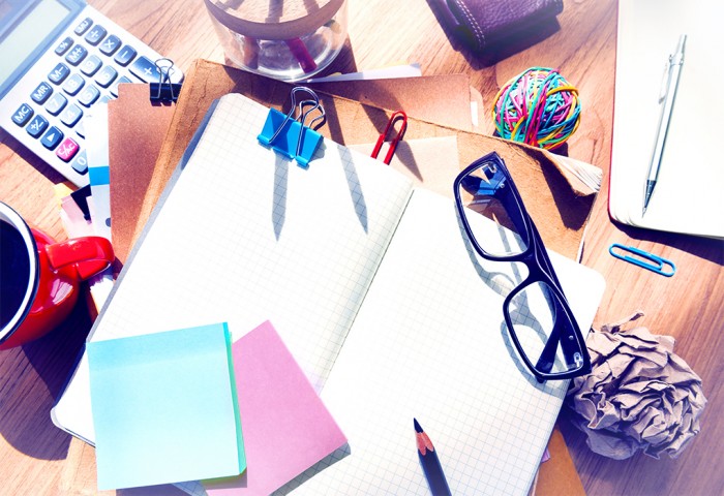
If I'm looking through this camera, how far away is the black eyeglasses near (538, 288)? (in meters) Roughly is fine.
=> 0.41m
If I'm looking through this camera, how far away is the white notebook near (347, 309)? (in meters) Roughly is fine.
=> 0.40m
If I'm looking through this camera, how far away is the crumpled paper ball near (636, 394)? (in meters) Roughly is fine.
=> 0.42m
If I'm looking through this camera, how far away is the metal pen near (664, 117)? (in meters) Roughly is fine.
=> 0.45m
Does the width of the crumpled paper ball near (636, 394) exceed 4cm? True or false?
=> true
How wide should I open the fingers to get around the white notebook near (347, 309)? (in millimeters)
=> 274mm
